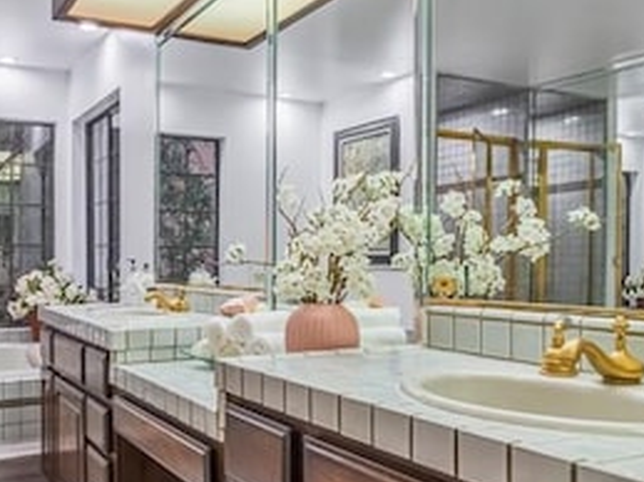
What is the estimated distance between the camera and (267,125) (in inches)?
104

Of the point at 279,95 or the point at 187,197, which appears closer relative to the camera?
the point at 279,95

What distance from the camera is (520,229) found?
166 centimetres

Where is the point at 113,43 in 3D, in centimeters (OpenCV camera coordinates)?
(-125, -117, 396)

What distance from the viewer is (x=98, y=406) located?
2376 millimetres

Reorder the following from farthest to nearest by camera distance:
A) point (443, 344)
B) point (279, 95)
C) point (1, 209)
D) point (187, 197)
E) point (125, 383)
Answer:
point (1, 209) > point (187, 197) > point (279, 95) > point (125, 383) > point (443, 344)

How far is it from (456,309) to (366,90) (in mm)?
791

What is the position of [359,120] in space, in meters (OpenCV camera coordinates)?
(0.10, -0.37, 2.19)

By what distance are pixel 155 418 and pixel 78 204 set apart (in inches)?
133

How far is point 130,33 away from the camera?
11.5 feet

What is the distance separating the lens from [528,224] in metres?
1.64

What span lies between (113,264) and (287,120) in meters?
2.13

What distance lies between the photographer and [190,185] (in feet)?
10.0

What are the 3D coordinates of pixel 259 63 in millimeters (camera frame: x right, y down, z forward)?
(-261, -694, 2711)

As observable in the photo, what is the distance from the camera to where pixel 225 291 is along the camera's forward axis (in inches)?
114

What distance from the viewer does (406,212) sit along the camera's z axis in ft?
6.01

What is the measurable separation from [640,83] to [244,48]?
172cm

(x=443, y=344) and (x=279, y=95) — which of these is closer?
(x=443, y=344)

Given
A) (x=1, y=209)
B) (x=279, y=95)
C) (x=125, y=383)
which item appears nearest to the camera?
(x=125, y=383)

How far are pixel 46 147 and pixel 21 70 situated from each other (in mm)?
584

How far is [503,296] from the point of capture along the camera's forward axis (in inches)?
66.1

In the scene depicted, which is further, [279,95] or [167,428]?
[279,95]

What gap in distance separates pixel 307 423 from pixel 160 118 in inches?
94.8
